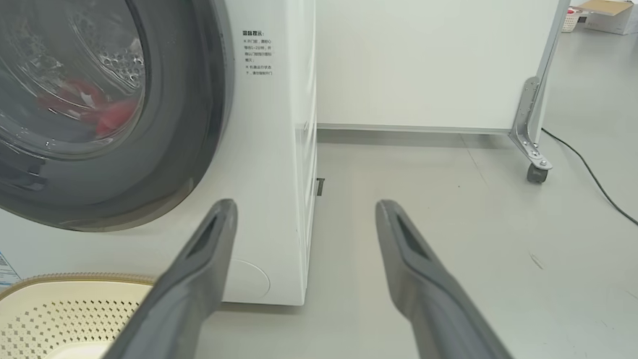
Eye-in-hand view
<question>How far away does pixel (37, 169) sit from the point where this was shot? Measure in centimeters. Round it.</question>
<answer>Around 42 cm.</answer>
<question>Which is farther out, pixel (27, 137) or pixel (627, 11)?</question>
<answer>Pixel (627, 11).</answer>
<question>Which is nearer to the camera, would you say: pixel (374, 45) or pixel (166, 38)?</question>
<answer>Pixel (166, 38).</answer>
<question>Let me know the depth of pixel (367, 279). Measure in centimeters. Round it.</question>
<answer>Around 67 cm.</answer>
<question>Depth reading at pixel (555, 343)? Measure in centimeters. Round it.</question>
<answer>Around 57 cm.</answer>
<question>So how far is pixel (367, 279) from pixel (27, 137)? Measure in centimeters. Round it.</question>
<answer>Around 58 cm.</answer>
